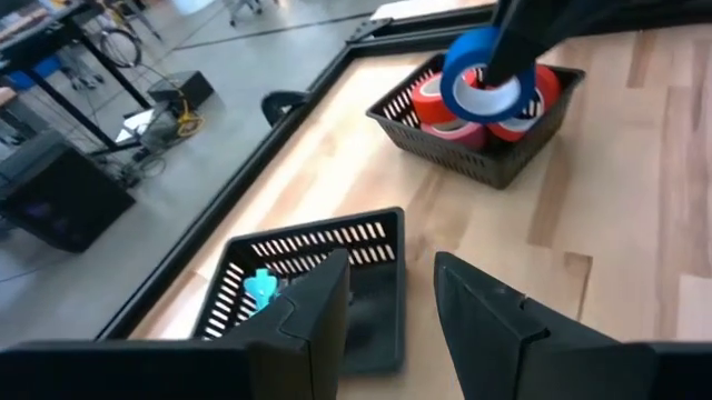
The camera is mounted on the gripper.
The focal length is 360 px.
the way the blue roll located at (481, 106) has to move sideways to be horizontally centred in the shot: left.
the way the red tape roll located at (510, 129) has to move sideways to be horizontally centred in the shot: left.
